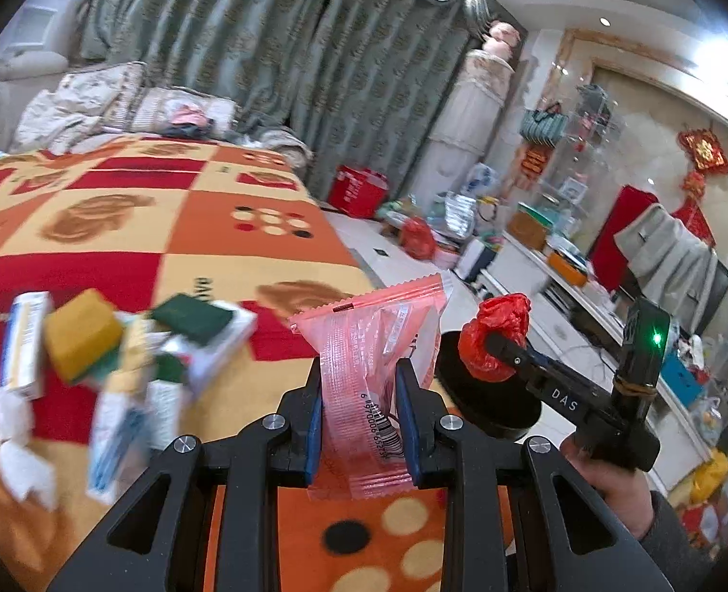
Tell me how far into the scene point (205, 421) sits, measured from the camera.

roughly 0.189 m

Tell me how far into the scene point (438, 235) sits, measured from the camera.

roughly 2.120 m

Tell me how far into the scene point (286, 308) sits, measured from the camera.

roughly 0.335 m

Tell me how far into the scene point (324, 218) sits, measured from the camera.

roughly 0.609 m

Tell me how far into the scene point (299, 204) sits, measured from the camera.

roughly 0.632 m

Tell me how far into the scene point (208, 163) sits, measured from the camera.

roughly 0.674 m

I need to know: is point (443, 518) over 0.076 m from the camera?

yes

